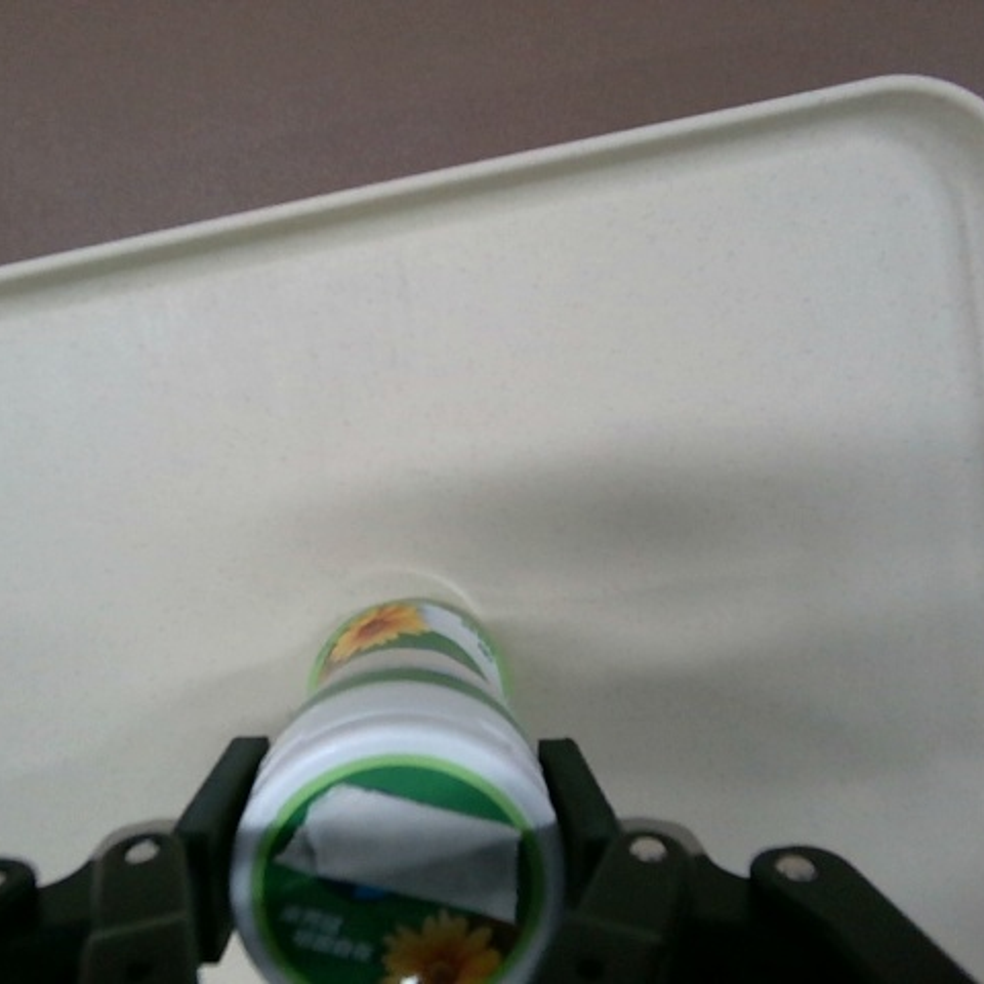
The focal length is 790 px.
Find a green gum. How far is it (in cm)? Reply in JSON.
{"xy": [398, 808], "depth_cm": 12.0}
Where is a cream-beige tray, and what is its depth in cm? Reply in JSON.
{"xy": [780, 411], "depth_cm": 19.8}
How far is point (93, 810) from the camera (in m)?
0.210
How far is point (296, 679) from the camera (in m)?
0.206
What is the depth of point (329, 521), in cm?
20.1
